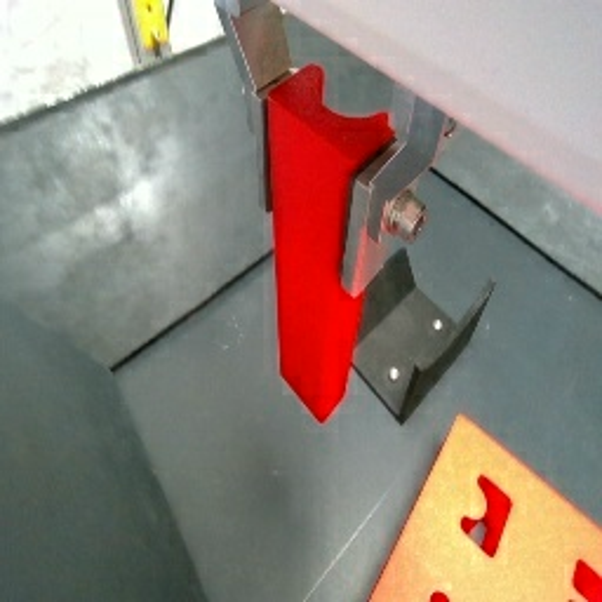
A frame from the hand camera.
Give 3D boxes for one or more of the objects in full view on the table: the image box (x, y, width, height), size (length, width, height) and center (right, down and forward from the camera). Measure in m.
- black metal bracket: [355, 249, 139, 174], [0.119, 0.107, 0.071], [0.112, 0.015, 0.388] m

